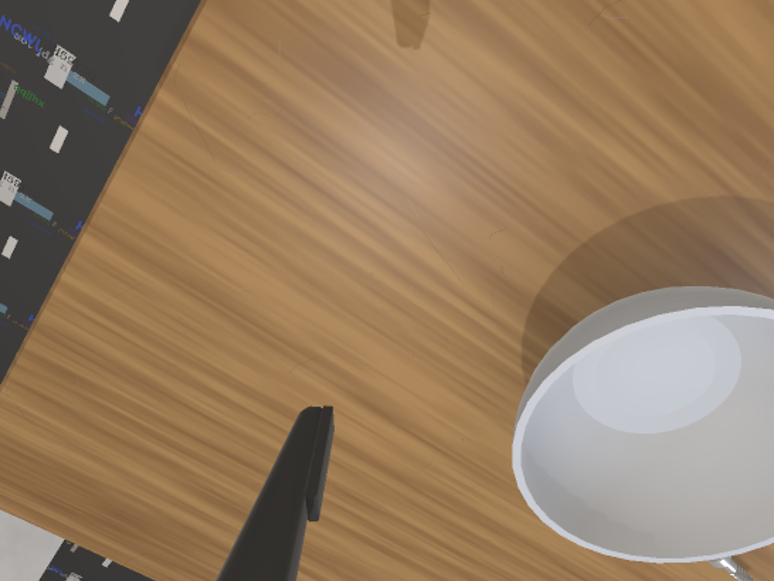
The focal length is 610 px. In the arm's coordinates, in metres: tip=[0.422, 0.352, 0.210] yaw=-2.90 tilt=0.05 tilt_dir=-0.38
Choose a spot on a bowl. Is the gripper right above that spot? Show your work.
Bowl: at (693, 425)
Spot straight below the gripper: (530, 185)
Offset right in the picture ≈ 0.079 m
Offset up in the picture ≈ -0.101 m
Picture right, in the arm's axes = (cos(yaw), sin(yaw)) = (cos(-2.90), sin(-2.90)) = (-0.971, -0.239)
Picture up, in the arm's axes = (-sin(yaw), cos(yaw)) = (0.239, -0.971)
Move = offset right * picture right + offset up * picture up = 0.079 * (-0.971, -0.239) + (-0.101) * (0.239, -0.971) = (-0.101, 0.079) m
Target = tip + move = (0.422, 0.352) + (-0.101, 0.079) = (0.321, 0.431) m
Distance to move = sqrt((-0.101)^2 + 0.079^2) = 0.128 m
Lined up (within 0.02 m)? 0.128 >= 0.02, so no
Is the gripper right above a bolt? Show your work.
Bolt: at (733, 570)
Spot straight below the gripper: (530, 185)
Offset right in the picture ≈ 0.120 m
Offset up in the picture ≈ -0.190 m
Picture right, in the arm's axes = (cos(yaw), sin(yaw)) = (cos(-2.90), sin(-2.90)) = (-0.971, -0.239)
Picture up, in the arm's axes = (-sin(yaw), cos(yaw)) = (0.239, -0.971)
Move = offset right * picture right + offset up * picture up = 0.120 * (-0.971, -0.239) + (-0.190) * (0.239, -0.971) = (-0.162, 0.156) m
Target = tip + move = (0.422, 0.352) + (-0.162, 0.156) = (0.260, 0.508) m
Distance to move = sqrt((-0.162)^2 + 0.156^2) = 0.225 m
Lined up (within 0.02 m)? 0.225 >= 0.02, so no
